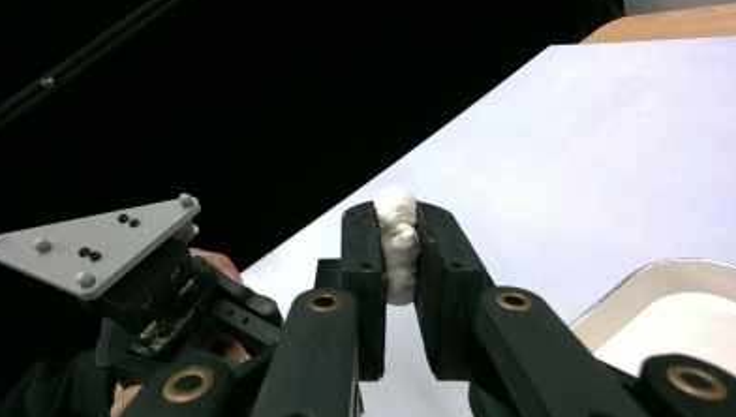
**which one closer to camera, the spot at pixel x=674, y=136 or the spot at pixel x=521, y=102?**
The spot at pixel x=674, y=136 is closer.

**camera to the spot at pixel x=359, y=158 distance pls
Answer in inches. A rough figure will do.**
About 43 inches.

**How far does the camera sit from the spot at pixel x=14, y=98 (inches)? A rough figure will do.**
The camera is 32 inches from the spot at pixel x=14, y=98.

**Estimate the camera's range to the spot at pixel x=453, y=106. Answer in inches. A rough figure will do.**
I'd estimate 44 inches.

